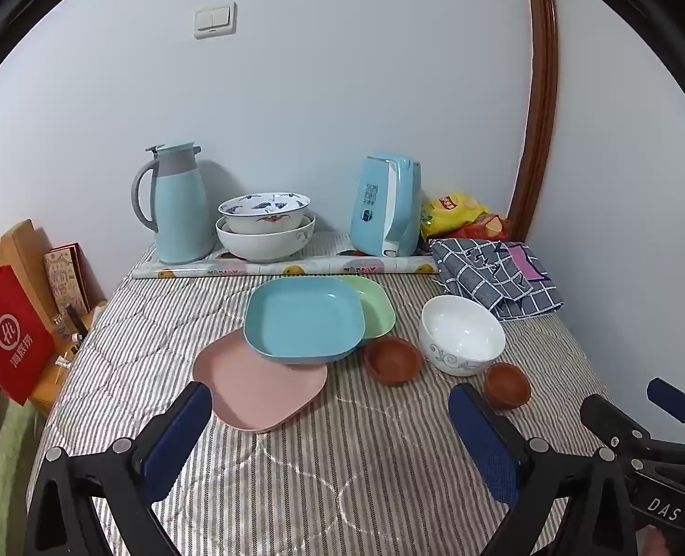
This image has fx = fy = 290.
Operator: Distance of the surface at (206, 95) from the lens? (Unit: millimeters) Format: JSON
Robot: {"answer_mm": 467}
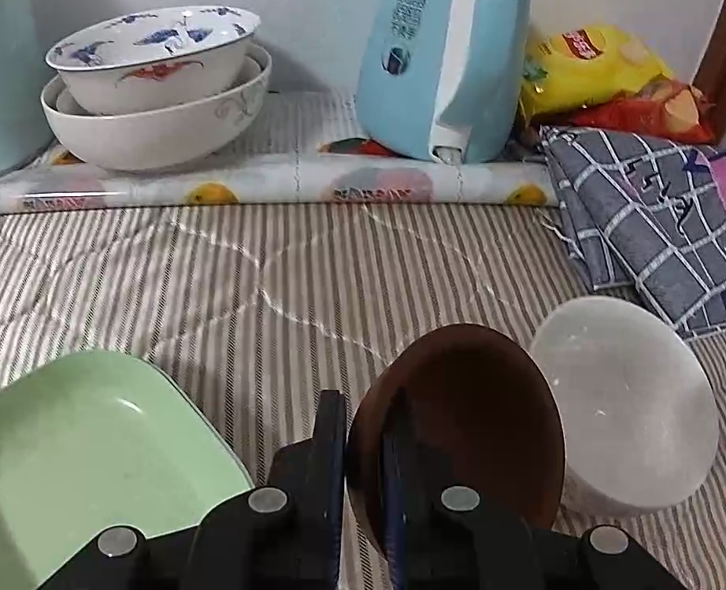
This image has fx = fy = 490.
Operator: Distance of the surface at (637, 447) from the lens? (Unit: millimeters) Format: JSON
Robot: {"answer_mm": 242}
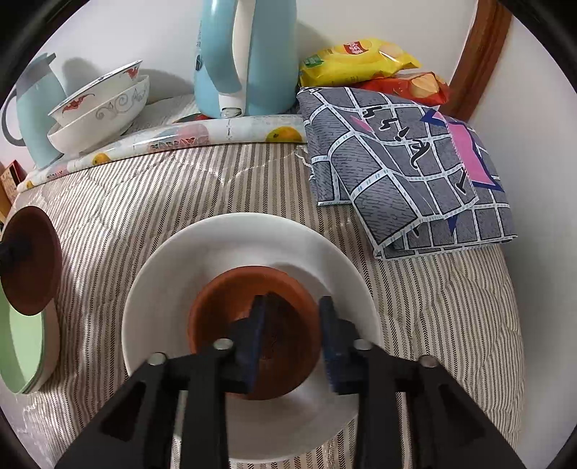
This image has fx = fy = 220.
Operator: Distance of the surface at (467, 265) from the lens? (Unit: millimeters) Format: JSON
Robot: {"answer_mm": 186}
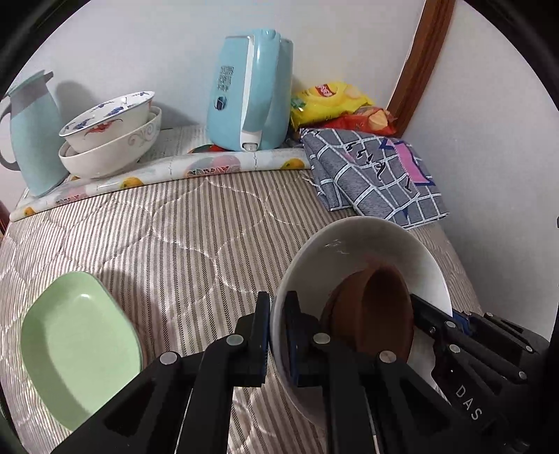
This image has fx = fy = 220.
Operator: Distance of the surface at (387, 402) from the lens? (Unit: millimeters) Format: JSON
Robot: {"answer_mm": 47}
